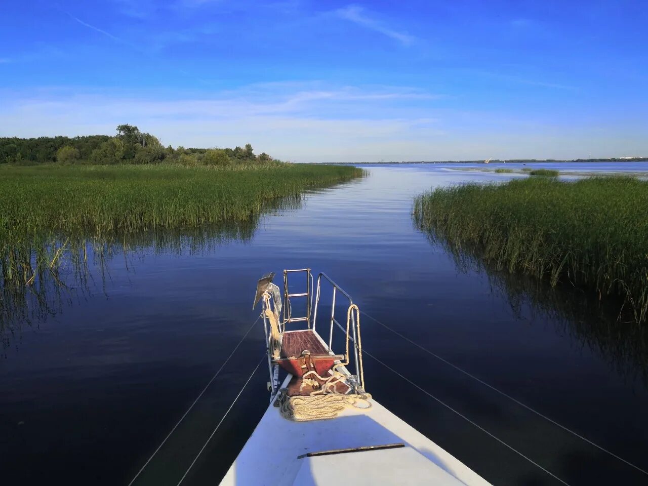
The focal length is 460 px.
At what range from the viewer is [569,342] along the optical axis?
26.9 feet

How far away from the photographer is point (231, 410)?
586cm

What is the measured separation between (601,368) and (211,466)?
601cm

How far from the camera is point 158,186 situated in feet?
77.9

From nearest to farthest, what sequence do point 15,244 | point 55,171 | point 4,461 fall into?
point 4,461 → point 15,244 → point 55,171

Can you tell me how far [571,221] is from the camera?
12.0 metres

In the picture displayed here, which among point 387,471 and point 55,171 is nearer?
point 387,471

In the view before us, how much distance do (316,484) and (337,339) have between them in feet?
17.5

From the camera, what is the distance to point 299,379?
512cm

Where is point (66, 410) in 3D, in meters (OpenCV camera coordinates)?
(-3.25, 2.11, 5.81)

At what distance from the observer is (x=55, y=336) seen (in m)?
8.20

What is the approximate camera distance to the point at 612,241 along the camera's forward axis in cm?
977

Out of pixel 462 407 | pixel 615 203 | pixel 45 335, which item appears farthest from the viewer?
pixel 615 203

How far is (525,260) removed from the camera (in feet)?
41.7

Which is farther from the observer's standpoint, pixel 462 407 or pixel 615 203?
pixel 615 203

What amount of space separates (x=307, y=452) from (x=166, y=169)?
40.7 metres

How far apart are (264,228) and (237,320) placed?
38.0 feet

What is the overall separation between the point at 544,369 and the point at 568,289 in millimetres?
4693

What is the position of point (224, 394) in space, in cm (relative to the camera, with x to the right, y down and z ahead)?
(-136, 206, 629)

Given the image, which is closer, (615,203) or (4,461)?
(4,461)

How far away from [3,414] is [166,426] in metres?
2.08

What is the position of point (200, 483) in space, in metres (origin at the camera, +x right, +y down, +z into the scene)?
(-1.22, 2.38, 4.55)

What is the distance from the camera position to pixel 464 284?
1180cm
